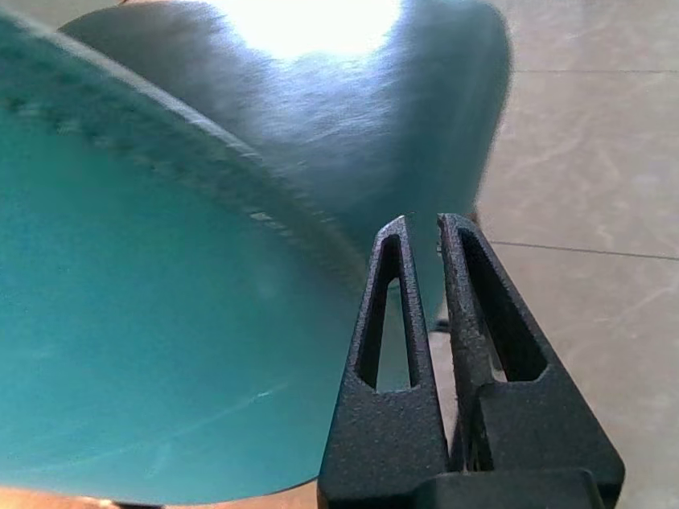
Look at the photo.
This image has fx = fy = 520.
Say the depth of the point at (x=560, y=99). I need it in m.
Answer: 1.203 m.
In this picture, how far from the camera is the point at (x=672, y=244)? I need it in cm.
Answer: 87.3 cm.
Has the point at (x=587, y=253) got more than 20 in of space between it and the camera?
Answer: Yes.
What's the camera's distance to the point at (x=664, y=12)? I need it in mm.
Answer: 1340 mm.
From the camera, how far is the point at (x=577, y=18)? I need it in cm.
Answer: 141.6 cm.
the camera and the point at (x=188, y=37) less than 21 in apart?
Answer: Yes.
